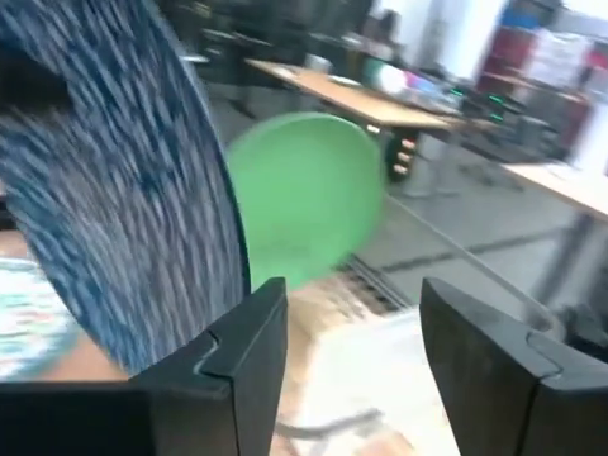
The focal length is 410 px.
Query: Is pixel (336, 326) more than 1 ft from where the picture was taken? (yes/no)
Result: yes
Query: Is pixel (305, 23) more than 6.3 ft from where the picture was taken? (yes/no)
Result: yes
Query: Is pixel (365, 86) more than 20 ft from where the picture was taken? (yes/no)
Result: no
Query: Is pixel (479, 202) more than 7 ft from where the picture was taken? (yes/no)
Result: yes
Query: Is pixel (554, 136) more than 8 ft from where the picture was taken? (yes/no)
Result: yes
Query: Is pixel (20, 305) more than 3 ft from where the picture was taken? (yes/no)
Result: no
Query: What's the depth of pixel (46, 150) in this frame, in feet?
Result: Depth: 0.7 ft.
